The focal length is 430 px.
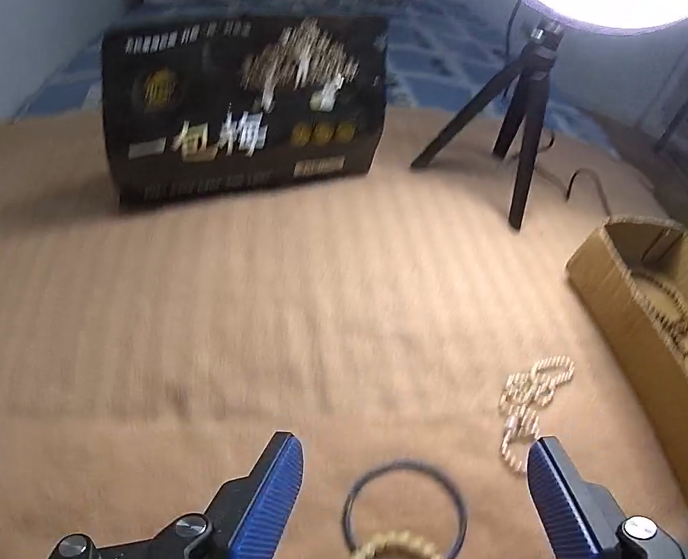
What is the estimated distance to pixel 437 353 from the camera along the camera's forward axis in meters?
0.29

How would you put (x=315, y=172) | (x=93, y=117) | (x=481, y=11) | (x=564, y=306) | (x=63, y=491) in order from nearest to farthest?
(x=63, y=491)
(x=564, y=306)
(x=315, y=172)
(x=93, y=117)
(x=481, y=11)

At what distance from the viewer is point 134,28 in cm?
25.3

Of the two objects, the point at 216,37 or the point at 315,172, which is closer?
the point at 216,37

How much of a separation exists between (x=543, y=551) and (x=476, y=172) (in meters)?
0.38

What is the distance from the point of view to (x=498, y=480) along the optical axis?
0.23 meters

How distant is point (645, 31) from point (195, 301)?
0.44 m

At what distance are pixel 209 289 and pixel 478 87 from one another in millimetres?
603

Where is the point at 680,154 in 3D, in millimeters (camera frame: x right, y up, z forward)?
(1716, 737, 1684)

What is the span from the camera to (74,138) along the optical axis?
0.40 m

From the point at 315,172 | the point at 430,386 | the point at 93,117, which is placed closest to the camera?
the point at 430,386

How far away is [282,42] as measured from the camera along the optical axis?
0.984ft

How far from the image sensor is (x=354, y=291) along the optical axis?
313 millimetres

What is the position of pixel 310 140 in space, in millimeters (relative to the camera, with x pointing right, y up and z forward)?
(-31, 118, 352)

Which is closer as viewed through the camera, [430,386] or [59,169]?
[430,386]

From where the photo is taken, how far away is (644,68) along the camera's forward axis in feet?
4.96

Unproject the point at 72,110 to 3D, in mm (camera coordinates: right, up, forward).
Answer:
(-380, 240, 472)

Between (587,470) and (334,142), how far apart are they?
1.078ft

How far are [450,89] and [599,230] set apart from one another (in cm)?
42.7

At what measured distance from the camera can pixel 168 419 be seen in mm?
230

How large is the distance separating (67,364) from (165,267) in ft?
0.34

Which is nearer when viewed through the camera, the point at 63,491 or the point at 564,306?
the point at 63,491

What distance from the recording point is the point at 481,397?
268 mm
